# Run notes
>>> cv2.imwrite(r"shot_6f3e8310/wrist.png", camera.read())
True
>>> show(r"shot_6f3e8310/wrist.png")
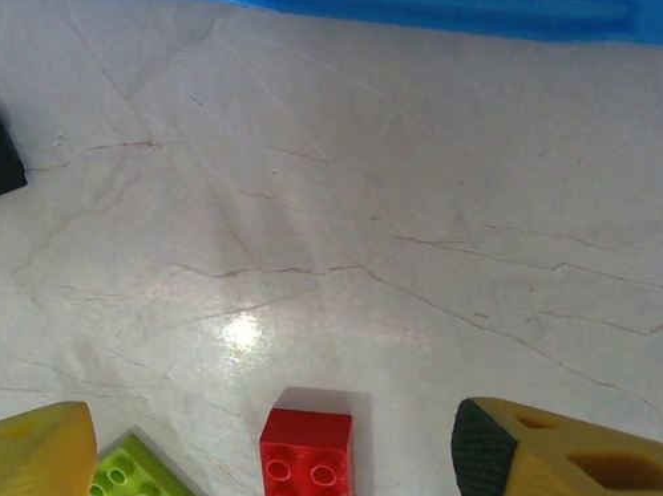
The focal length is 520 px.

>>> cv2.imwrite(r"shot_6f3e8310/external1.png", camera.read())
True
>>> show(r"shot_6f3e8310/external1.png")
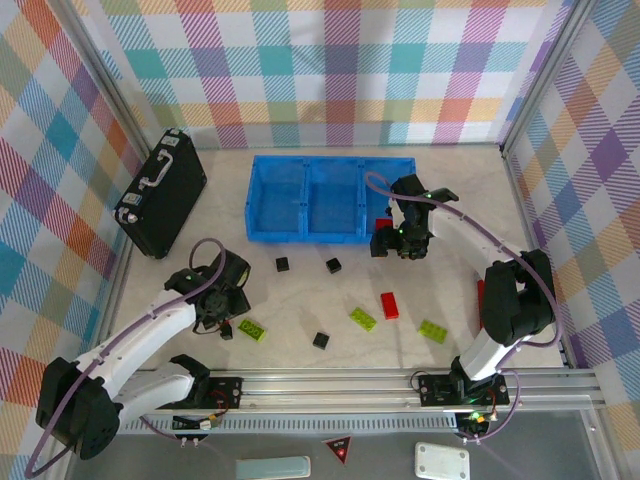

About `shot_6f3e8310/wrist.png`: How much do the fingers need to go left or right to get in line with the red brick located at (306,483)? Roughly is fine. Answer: Right: 13 mm.
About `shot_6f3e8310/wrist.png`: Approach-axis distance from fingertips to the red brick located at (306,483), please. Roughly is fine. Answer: 60 mm.
